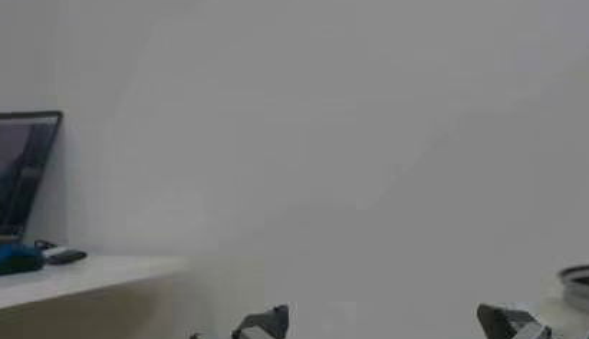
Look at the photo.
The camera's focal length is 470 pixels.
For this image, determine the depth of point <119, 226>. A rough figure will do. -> Point <119, 226> sits about 79 cm away.
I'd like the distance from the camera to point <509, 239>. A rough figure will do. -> The depth is 62 cm.
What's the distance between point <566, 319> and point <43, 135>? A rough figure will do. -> It's about 79 cm.
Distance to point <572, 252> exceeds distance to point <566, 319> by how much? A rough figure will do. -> By about 28 cm.
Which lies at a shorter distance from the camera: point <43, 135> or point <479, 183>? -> Looks like point <479, 183>.
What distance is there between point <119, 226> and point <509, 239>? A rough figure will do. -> They're about 60 cm apart.
